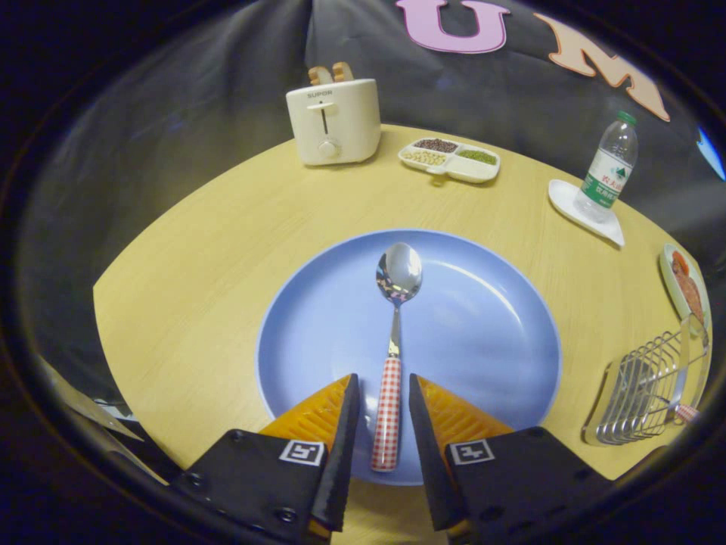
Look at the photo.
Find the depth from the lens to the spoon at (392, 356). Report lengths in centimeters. It's 15.2 cm away.
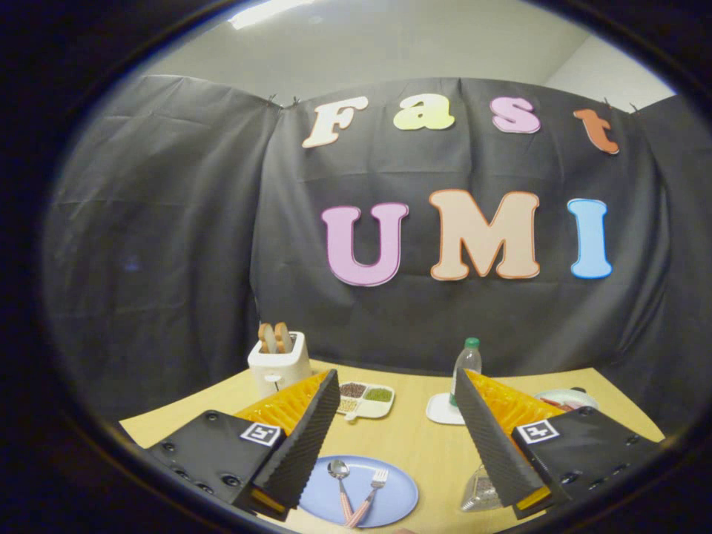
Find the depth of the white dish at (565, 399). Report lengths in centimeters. It's 33.8 cm away.
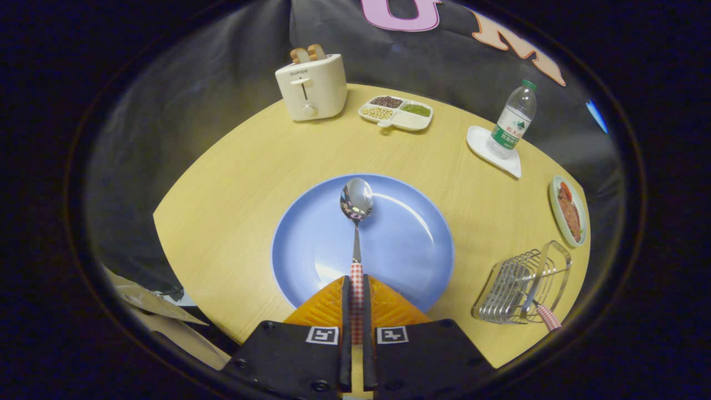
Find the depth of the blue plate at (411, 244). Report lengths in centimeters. It's 20.5 cm away.
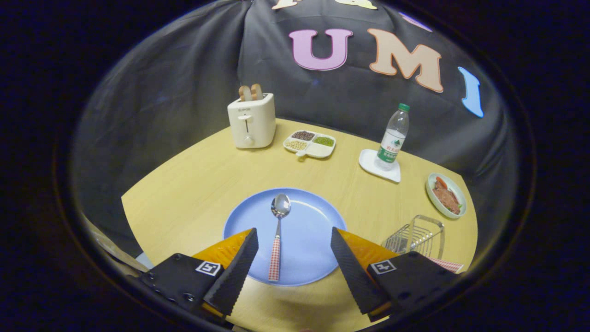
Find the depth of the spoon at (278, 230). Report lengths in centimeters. It's 24.0 cm away.
